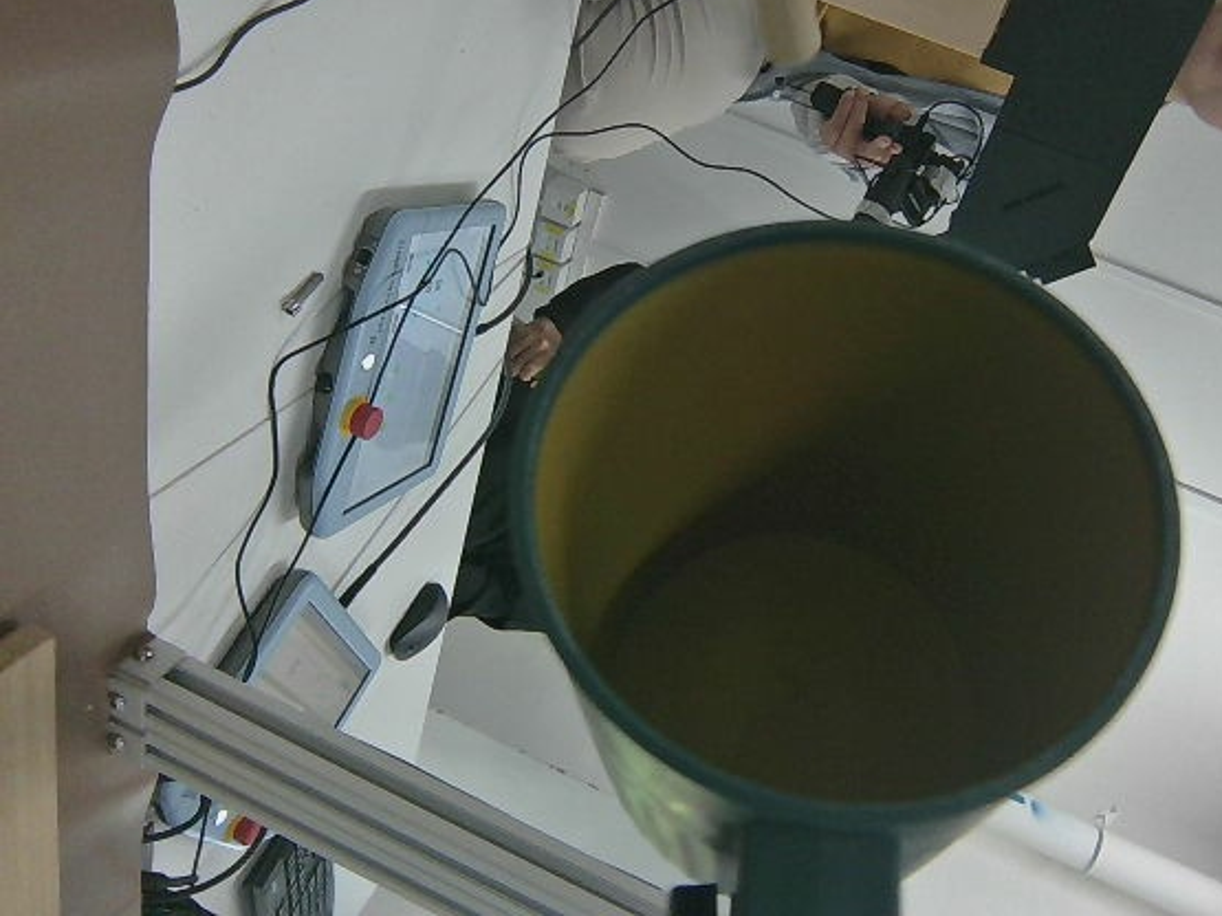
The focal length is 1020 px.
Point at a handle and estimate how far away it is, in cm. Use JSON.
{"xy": [800, 870], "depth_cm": 9.7}
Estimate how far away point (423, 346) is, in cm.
92.7
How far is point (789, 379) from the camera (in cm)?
15.8
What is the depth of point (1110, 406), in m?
0.12
